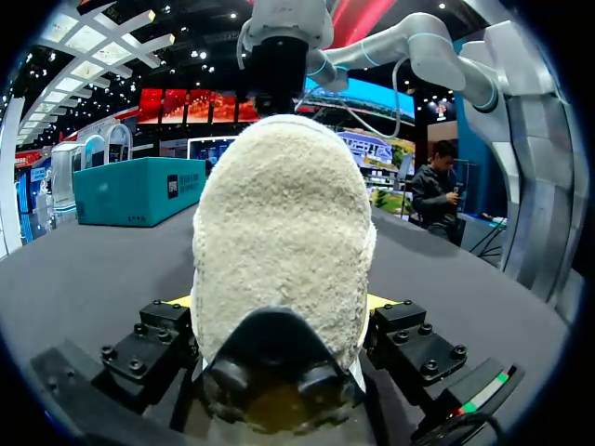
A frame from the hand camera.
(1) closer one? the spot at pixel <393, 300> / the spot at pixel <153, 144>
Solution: the spot at pixel <393, 300>
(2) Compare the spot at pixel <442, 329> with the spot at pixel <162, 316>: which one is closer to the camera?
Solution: the spot at pixel <162, 316>
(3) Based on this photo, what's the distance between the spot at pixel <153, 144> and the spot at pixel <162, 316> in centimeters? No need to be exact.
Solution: 629 centimeters
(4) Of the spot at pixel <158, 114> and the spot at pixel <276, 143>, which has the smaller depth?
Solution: the spot at pixel <276, 143>
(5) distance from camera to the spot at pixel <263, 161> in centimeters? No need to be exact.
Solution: 6 centimeters
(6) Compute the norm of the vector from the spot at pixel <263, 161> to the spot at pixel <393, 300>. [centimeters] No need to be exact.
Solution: 17 centimeters
